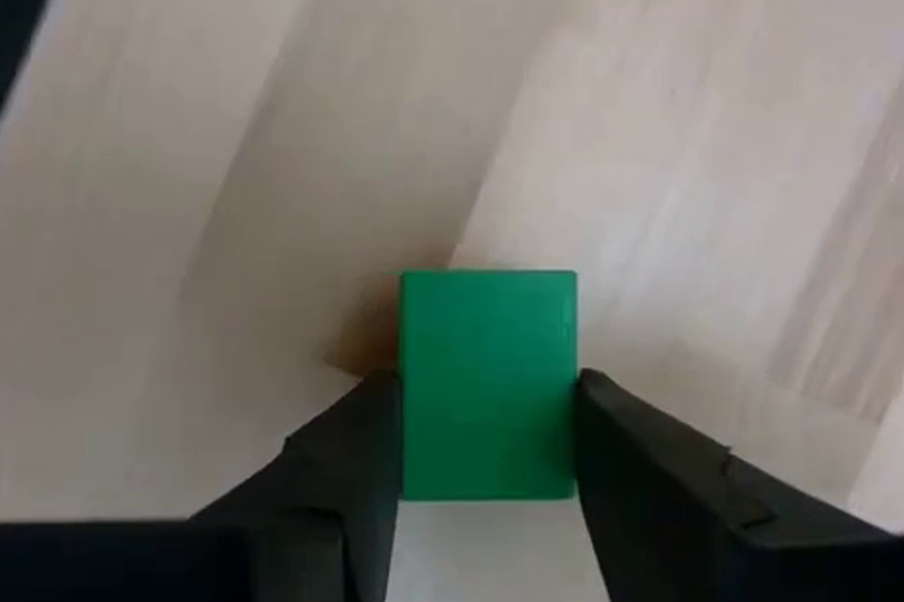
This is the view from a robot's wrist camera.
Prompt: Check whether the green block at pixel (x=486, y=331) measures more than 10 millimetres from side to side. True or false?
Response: true

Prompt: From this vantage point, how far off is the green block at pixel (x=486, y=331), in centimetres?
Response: Measured from the camera, the green block at pixel (x=486, y=331) is 10.1 centimetres away.

